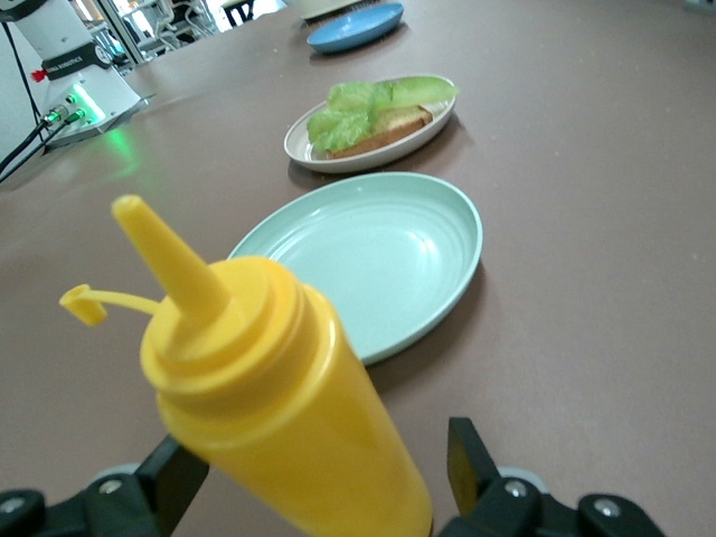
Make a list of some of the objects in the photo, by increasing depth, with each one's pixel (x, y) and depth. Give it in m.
mint green plate: [394, 253], 0.322 m
bread slice: [393, 125], 0.449 m
green lettuce leaf: [348, 119], 0.469 m
white oval plate: [298, 147], 0.493 m
blue plate: [361, 27], 0.879 m

